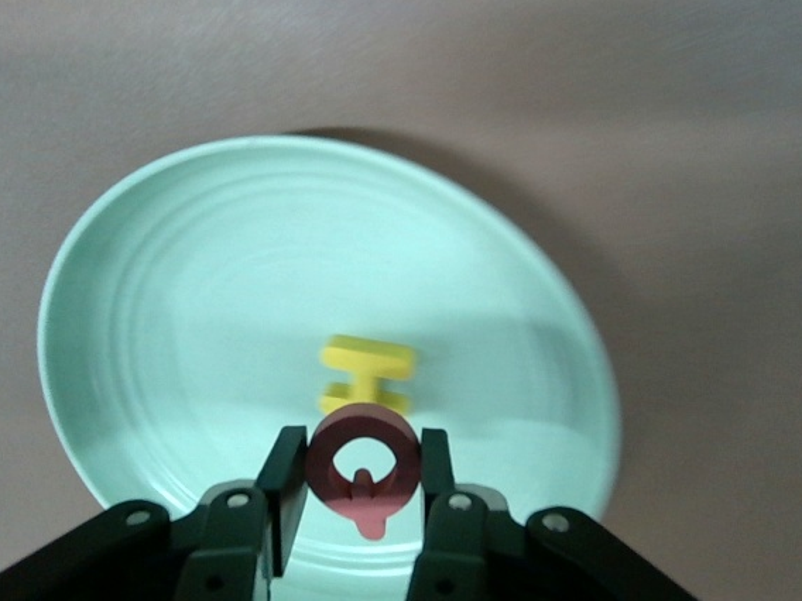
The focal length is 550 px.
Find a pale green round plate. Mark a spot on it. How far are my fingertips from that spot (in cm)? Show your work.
Where the fingertips would meet: pixel (362, 475), depth ≈ 16.4 cm
Pale green round plate: pixel (199, 289), depth ≈ 19.7 cm
Forward = object depth - fingertip depth = 19.7 - 16.4 = 3.3 cm
Right of the fingertips ≈ -6.1 cm
Down from the fingertips ≈ -5.4 cm
Distance = √(forward² + right² + down²) = √(3.3² + (-6.1)² + (-5.4)²) = 8.8 cm
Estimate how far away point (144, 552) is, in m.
0.103
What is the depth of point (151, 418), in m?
0.219
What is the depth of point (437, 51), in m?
0.160
